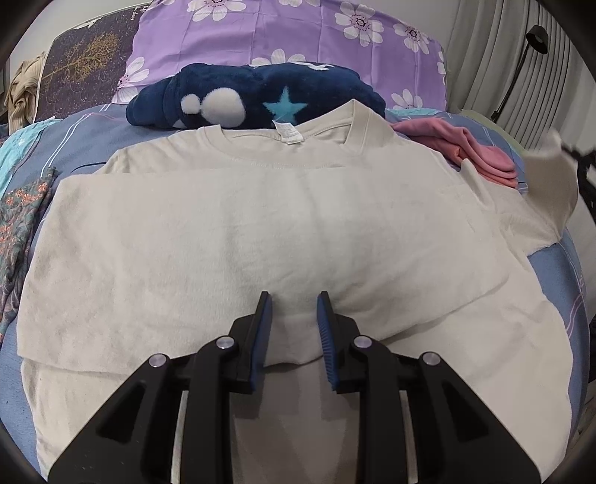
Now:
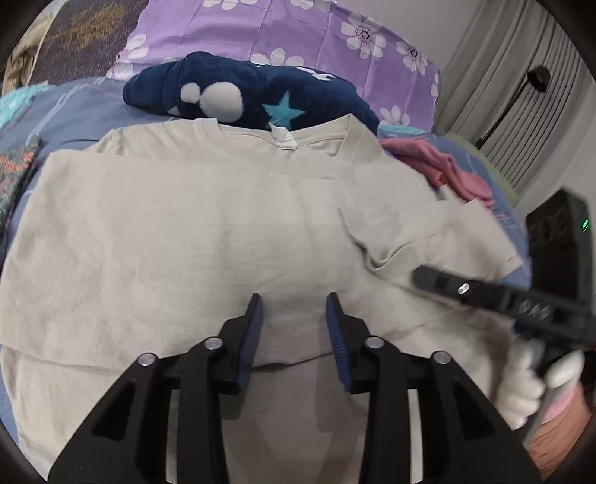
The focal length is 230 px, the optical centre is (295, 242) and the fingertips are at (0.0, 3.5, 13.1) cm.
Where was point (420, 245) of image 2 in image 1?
[443, 224]
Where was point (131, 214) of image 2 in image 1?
[138, 227]
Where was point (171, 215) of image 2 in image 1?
[176, 224]
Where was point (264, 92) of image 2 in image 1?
[262, 91]
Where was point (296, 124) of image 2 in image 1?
[301, 118]
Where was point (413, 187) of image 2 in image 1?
[431, 165]
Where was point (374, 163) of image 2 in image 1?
[386, 145]
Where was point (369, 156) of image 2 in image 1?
[380, 140]
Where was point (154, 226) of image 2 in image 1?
[161, 235]
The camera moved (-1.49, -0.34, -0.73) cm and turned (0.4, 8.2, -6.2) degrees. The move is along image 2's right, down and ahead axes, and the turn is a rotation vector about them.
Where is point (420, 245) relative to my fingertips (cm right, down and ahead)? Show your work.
Match in image 1: (443, 224)
Lens distortion: too large to triangulate
Estimated depth ≈ 19.2 cm
Right of the camera ≈ 11.6 cm
Down from the camera ≈ 0.3 cm
Offset = (right, down, depth) − fingertips = (11.6, 0.3, 19.2) − (0.0, 3.5, 13.1) = (11.6, -3.2, 6.1) cm
Between the fingers? no
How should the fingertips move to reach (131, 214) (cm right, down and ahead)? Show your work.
Match in image 1: (138, 227)
Lens distortion: large, but it mostly cancels out here
Without the rotation = (138, 227) rotated by (-0.4, -8.2, 6.2) degrees = (87, 206)
Shift in x = 87 − 131 = -44 px
Pixels from centre = 87 − 295 = -208 px
Depth = (focal length × move right − pixels from centre × move ahead) / shift = (230 × (-1.49) − (-208) × (-0.73)) / (-44) = (-342.7 − 151.84) / (-44) = -494.54 / (-44) = 11.2 cm
Right of the camera ≈ -9.9 cm
Down from the camera ≈ -1.7 cm
Offset = (right, down, depth) − fingertips = (-9.9, -1.7, 11.2) − (0.0, 3.5, 13.1) = (-9.9, -5.2, -1.9) cm
Between the fingers? no
